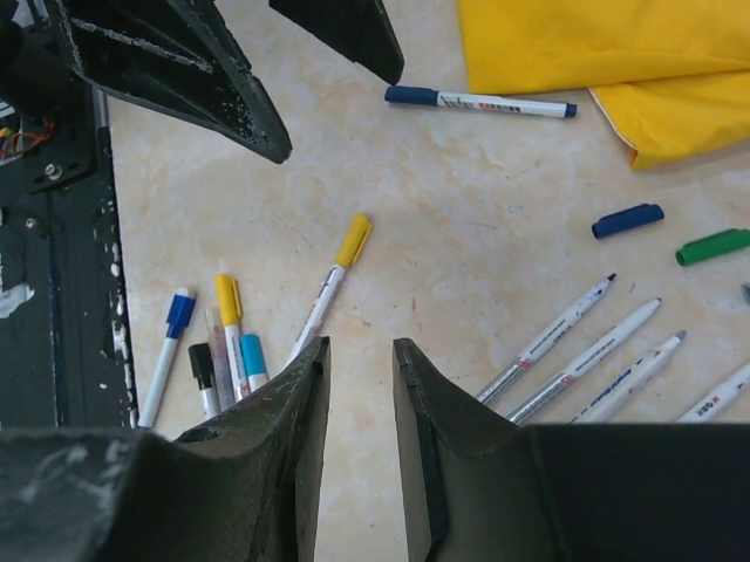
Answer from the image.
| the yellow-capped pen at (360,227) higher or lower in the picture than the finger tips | Higher. |
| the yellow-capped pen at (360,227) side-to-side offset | Left 0.006 m. |
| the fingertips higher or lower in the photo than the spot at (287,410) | Higher. |
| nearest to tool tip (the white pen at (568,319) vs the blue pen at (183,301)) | The white pen. |
